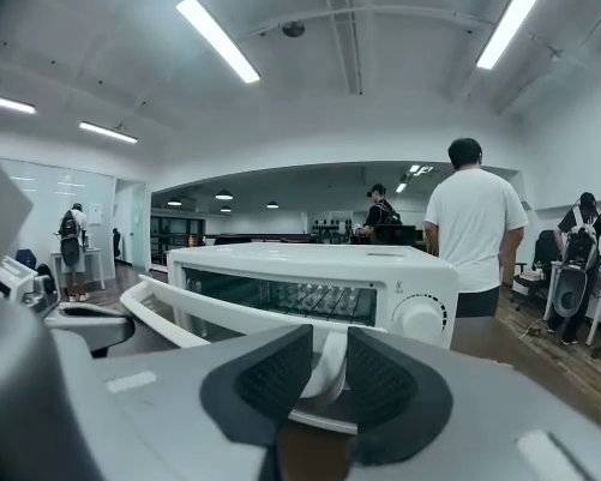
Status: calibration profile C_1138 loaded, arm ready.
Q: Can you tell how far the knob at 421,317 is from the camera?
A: 0.13 m
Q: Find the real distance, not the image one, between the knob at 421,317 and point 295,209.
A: 4.69 m
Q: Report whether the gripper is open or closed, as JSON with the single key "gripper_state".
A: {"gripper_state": "closed"}
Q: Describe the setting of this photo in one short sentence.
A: It is a large indoor workspace with white walls, a wood-look floor and long ceiling lights.
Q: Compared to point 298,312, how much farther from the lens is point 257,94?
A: 2.21 m
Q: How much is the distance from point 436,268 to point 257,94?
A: 3.75 m
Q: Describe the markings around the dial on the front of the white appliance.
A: Small dark marks curve around the dial in an arc.
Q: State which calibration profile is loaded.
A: C_1138
